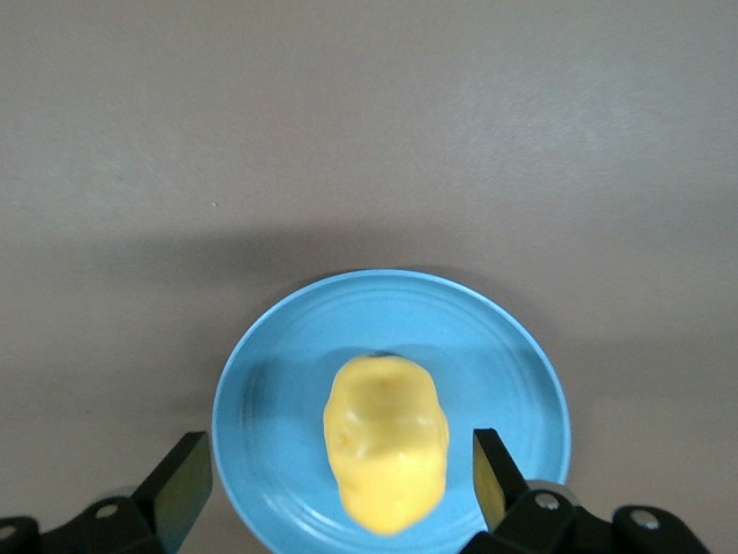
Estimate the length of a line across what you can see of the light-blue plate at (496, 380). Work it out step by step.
True size ≈ 19.0 cm
Edge pixels: (213, 412), (566, 412)
Size in pixels = 566 - 213 = 353 px
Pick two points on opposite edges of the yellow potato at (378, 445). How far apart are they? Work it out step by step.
True size ≈ 5.8 cm
Edge pixels: (326, 445), (447, 445)
Size in pixels = 447 - 326 = 121 px
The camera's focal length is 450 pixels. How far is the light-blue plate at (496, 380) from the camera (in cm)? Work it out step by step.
Distance = focal length × true size / size in pixels = 450 × 19.0 / 353 = 24.2 cm
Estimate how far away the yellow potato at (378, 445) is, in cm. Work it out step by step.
Distance = focal length × true size / size in pixels = 450 × 5.8 / 121 = 21.6 cm
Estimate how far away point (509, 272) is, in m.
0.24
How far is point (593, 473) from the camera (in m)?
0.26
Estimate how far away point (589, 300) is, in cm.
24.2
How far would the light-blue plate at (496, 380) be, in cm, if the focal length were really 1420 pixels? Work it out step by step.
Distance = focal length × true size / size in pixels = 1420 × 19.0 / 353 = 76.4 cm
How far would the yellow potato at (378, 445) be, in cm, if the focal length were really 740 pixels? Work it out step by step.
Distance = focal length × true size / size in pixels = 740 × 5.8 / 121 = 35.5 cm
